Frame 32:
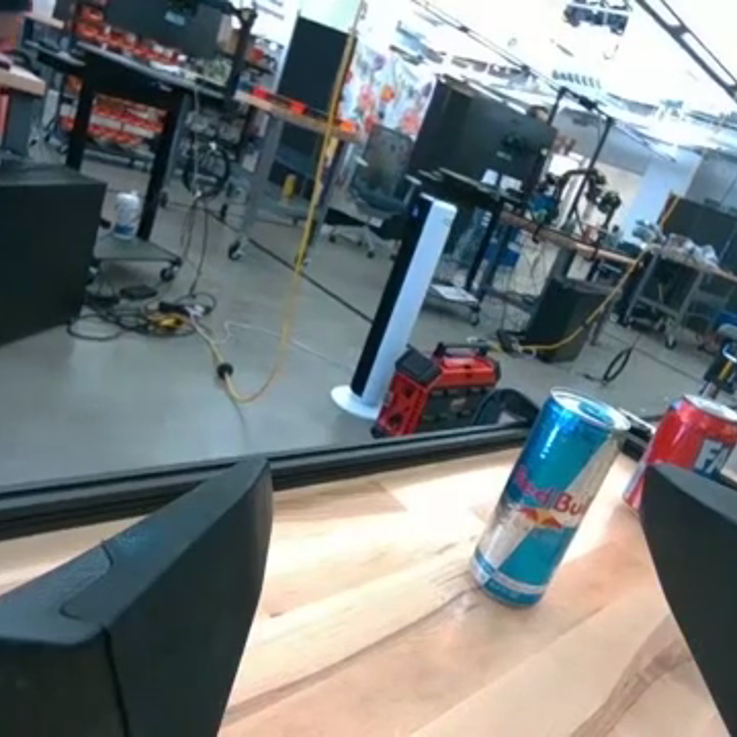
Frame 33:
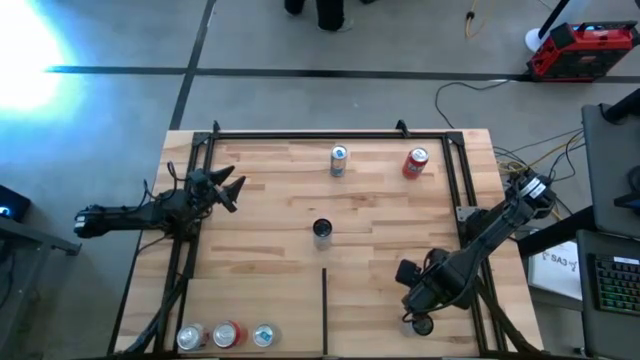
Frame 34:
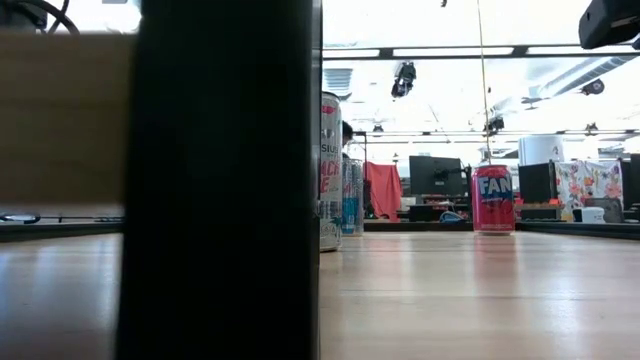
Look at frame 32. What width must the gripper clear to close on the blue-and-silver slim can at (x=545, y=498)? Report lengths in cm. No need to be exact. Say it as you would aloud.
five centimetres
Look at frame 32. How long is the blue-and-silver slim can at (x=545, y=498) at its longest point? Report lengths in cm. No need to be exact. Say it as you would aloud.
fourteen centimetres
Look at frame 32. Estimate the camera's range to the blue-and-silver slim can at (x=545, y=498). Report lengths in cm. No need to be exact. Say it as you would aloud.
thirty-nine centimetres
